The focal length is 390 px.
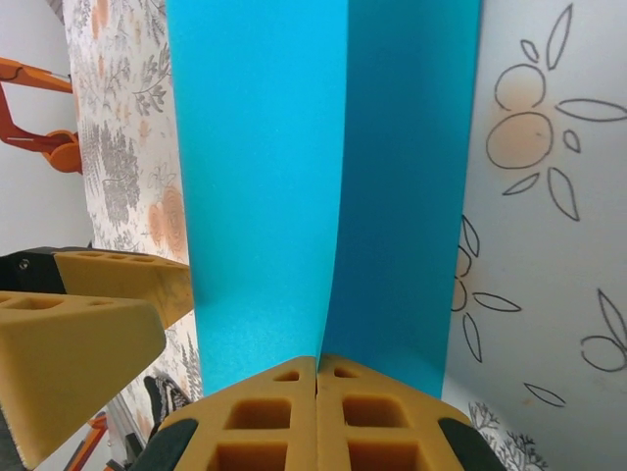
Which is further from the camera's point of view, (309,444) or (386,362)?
(386,362)

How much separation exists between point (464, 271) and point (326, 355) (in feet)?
0.12

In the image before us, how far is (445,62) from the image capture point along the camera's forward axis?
7.8 cm

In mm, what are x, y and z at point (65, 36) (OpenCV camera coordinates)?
(-365, -290, 561)

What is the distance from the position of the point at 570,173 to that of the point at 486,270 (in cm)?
2.6

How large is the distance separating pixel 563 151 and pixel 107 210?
1.444 ft

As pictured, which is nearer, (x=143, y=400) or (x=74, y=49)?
(x=143, y=400)

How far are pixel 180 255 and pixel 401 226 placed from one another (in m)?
0.19

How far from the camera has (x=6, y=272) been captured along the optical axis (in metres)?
0.16

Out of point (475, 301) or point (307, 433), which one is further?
point (475, 301)

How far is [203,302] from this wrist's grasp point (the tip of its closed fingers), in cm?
6.1

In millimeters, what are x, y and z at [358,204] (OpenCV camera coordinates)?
(9, -6, 80)

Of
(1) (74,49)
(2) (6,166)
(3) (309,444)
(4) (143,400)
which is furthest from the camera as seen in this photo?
(2) (6,166)

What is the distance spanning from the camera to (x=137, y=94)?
27.6 cm

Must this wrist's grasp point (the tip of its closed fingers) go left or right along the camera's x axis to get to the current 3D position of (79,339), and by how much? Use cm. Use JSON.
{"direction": "left", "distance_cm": 5.8}

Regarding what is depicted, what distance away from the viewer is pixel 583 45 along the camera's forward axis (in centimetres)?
6.5

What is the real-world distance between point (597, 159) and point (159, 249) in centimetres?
26.9

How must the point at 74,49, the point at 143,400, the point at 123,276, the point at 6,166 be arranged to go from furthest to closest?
the point at 6,166 → the point at 74,49 → the point at 143,400 → the point at 123,276

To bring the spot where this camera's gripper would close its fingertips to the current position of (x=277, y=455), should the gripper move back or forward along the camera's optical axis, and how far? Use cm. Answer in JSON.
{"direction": "back", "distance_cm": 3.4}

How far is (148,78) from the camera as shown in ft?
0.82

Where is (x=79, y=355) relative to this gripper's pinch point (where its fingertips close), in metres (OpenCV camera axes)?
(-0.058, -0.005, 0.000)

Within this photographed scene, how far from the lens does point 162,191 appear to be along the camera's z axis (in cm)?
25.7

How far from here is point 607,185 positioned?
0.07 metres

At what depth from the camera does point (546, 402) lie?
0.08 metres

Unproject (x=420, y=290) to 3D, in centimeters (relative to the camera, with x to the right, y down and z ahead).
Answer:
(2.4, 1.3, 8.9)

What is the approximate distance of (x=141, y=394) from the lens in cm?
39.6

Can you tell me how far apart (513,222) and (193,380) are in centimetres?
23.5
